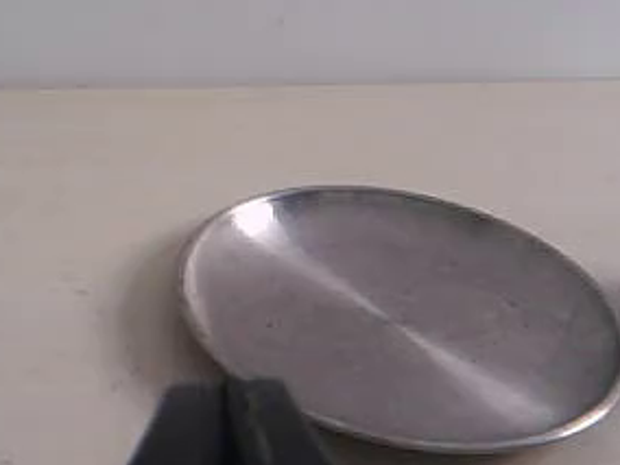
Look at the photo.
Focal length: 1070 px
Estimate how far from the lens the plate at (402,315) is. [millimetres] 500 mm
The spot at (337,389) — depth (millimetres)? 447 mm
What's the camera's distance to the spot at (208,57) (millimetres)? 694 mm
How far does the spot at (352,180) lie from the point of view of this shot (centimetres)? 61.7 cm
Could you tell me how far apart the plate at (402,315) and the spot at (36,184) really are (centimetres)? 20.9 cm
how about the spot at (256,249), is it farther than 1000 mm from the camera no
